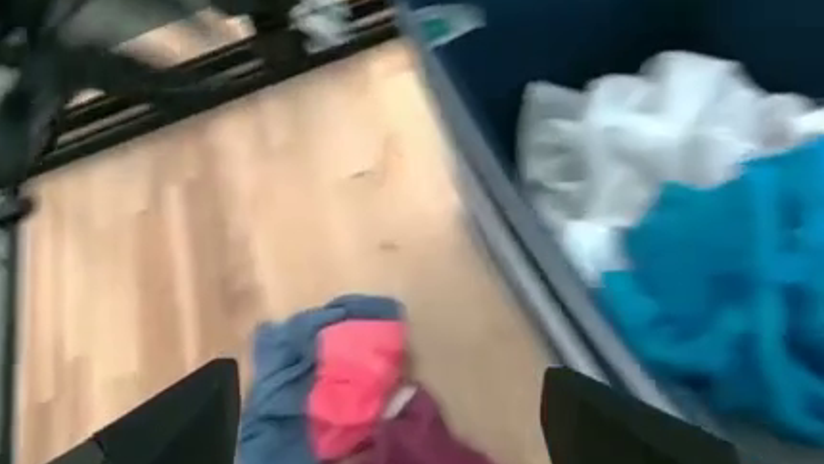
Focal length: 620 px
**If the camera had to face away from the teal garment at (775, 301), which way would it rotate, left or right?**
left

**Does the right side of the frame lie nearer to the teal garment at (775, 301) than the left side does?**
yes

